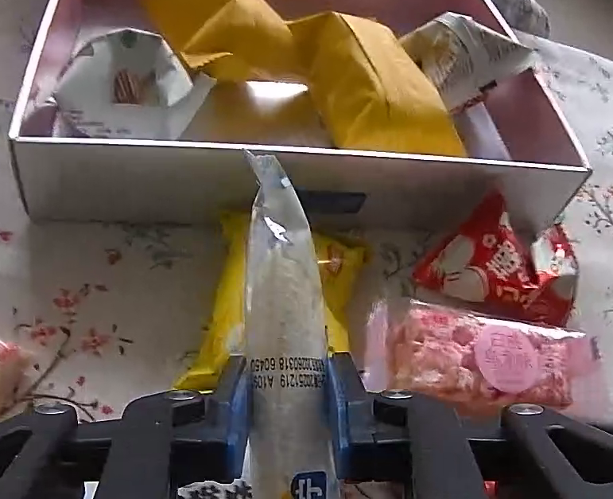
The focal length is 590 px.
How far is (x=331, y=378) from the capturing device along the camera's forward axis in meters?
0.12

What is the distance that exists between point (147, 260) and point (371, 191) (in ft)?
0.31

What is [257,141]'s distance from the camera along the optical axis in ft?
0.91

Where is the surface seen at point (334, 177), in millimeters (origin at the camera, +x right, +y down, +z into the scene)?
(11, -28, 229)

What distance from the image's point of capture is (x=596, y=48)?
1.23 m

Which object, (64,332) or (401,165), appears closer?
(64,332)

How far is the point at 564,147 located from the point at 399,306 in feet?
0.39

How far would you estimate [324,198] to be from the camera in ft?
0.78

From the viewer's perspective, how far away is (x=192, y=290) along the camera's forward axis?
0.746 feet

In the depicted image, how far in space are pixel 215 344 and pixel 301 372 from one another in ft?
0.23

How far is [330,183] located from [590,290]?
5.79 inches

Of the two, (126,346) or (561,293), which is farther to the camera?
(561,293)

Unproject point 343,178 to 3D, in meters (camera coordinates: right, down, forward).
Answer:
(0.015, -0.028, 0.231)

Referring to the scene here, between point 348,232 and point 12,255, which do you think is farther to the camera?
point 348,232

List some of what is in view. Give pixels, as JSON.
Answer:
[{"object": "open box", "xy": [294, 173]}, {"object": "long clear-wrapped snack", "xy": [286, 313]}]

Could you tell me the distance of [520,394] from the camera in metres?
0.20

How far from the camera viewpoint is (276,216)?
152 mm

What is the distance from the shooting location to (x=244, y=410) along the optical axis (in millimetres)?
116
